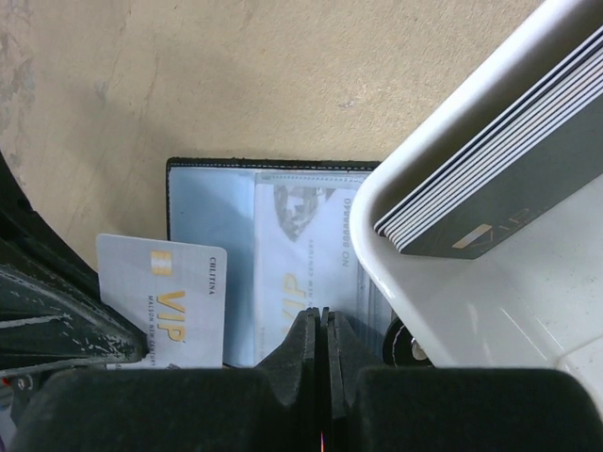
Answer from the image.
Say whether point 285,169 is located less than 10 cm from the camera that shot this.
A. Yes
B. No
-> B
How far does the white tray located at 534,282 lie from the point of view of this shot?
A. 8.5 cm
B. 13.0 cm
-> B
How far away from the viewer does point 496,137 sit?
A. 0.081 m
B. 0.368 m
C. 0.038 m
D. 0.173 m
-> A
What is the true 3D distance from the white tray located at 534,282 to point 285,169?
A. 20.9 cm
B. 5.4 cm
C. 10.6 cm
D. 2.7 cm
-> C
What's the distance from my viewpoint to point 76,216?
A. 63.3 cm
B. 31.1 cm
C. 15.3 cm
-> B
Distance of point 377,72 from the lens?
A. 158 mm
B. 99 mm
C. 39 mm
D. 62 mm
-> A
